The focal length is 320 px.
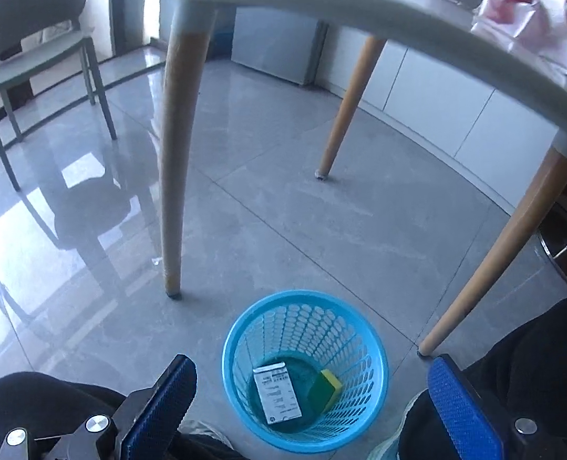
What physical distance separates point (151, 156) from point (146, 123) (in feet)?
0.761

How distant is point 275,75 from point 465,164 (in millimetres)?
994

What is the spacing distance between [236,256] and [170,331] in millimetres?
262

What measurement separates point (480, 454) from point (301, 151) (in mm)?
1155

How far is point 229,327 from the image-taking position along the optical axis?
0.718 meters

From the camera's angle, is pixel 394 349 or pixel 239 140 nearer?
pixel 394 349

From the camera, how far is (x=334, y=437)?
15.57 inches

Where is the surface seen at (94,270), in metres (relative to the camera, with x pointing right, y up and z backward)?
(-0.514, -0.092, -0.761)

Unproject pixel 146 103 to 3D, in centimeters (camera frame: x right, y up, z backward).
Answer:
(-61.7, 58.1, -128.3)

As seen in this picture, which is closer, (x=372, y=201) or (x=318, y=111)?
(x=372, y=201)

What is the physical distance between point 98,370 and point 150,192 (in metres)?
0.550

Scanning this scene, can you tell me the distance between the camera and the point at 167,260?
62.2 centimetres

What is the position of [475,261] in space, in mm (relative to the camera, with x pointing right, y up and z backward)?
(642, -89, -944)

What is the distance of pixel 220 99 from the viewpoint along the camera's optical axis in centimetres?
133.9

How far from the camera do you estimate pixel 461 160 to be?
1.183 meters

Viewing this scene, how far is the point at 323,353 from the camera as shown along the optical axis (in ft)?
2.052

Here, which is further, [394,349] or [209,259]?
[209,259]

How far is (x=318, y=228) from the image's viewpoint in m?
0.936

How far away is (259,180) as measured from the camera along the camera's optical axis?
40.53 inches

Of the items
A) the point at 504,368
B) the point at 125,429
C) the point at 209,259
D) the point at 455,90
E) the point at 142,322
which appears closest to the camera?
the point at 125,429

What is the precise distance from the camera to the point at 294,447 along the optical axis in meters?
0.365

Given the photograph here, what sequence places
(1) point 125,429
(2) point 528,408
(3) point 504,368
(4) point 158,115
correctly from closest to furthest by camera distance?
(1) point 125,429
(2) point 528,408
(3) point 504,368
(4) point 158,115

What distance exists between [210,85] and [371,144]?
0.802m
